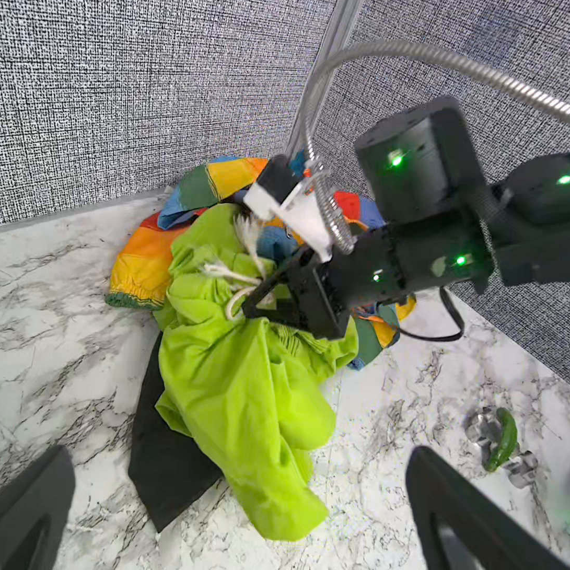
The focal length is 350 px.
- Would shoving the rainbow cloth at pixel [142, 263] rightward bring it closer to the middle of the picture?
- yes
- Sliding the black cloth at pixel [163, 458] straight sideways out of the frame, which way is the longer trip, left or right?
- right
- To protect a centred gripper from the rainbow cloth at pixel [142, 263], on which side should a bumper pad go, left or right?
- left
